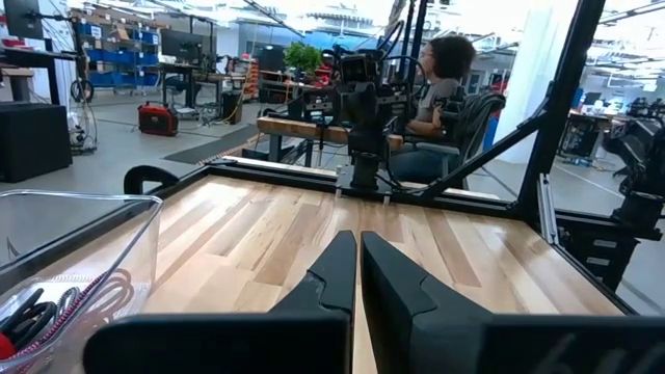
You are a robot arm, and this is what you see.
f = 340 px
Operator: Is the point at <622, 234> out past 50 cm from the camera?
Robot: Yes
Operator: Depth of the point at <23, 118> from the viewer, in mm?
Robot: 2593 mm
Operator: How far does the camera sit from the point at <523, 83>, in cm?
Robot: 440.6 cm
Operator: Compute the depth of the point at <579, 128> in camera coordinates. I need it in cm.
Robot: 495.9 cm
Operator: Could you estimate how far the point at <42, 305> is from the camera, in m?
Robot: 0.321 m
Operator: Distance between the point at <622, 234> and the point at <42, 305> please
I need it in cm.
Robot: 100.3 cm
